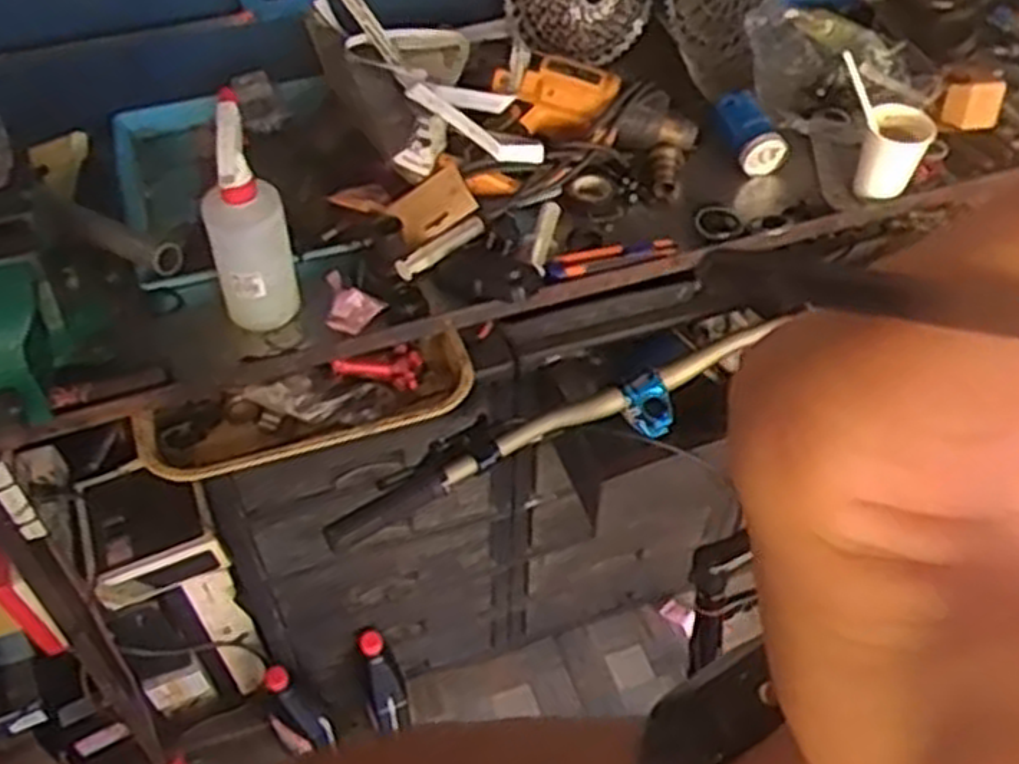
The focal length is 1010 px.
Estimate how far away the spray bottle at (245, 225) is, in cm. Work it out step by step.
Edges: (219, 92), (280, 329)
Physical span ≈ 22.5 cm
Span in pixels = √((280 − 219)² + (329 − 92)²) = 245 px
Distance from the camera = focal length × physical span / span in pixels = 1010 × 22.5 / 245 = 92.8 cm
